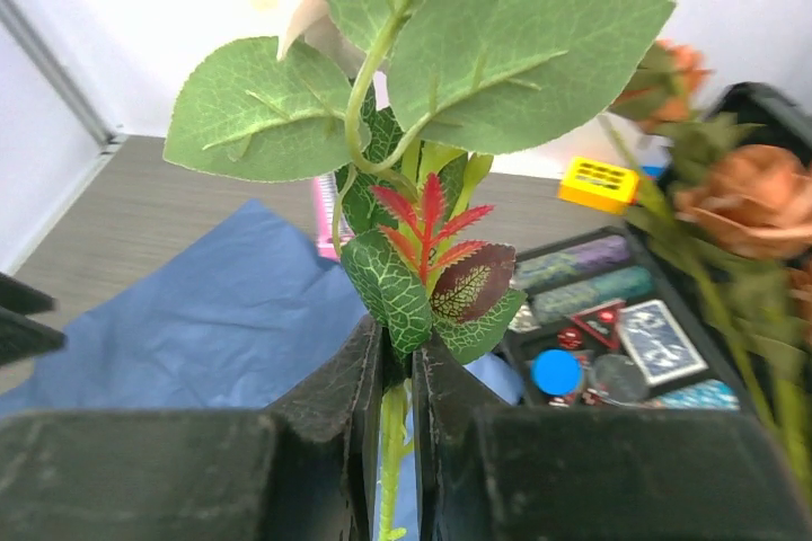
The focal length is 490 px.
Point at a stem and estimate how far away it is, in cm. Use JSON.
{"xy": [352, 169], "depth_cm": 11.8}
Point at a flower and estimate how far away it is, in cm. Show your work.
Position in the image: (770, 209)
Endpoints: (778, 148), (778, 258)
Span in pixels = 258 - 148 = 110 px
True span ~ 3.9 cm
Depth = focal length * true span / span in pixels = 490 * 3.9 / 110 = 17.4 cm
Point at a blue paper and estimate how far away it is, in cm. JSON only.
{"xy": [219, 331], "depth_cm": 66.9}
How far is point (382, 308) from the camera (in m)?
0.12
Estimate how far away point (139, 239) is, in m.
0.79
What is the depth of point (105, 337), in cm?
67.6
